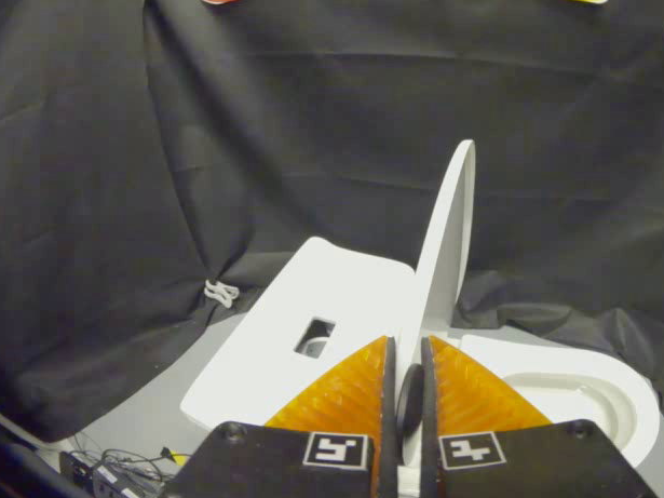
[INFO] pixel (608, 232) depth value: 77.5 cm
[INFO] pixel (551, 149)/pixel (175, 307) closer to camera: pixel (551, 149)
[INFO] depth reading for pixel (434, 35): 63.0 cm
